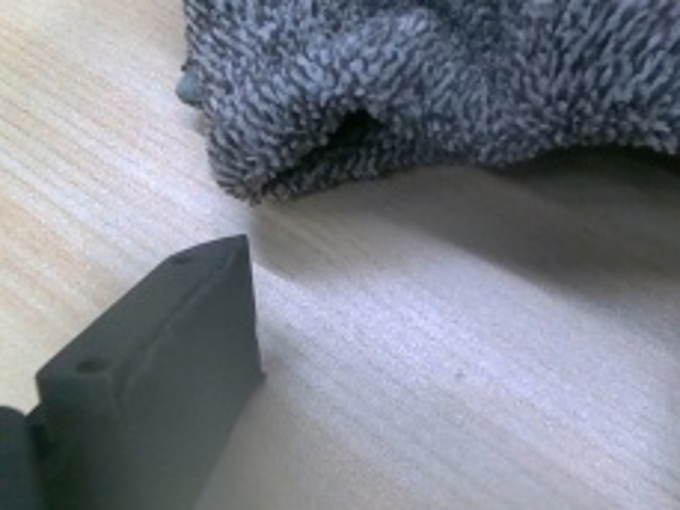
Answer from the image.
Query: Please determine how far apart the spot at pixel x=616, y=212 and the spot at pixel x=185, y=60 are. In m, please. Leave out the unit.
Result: 0.093
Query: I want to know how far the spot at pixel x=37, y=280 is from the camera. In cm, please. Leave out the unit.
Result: 12.1
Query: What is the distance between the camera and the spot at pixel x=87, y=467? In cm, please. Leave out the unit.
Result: 6.6
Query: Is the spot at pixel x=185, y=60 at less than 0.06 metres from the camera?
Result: no
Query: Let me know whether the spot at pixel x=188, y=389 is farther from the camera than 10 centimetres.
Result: no
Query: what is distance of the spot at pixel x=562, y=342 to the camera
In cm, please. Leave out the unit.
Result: 10.2
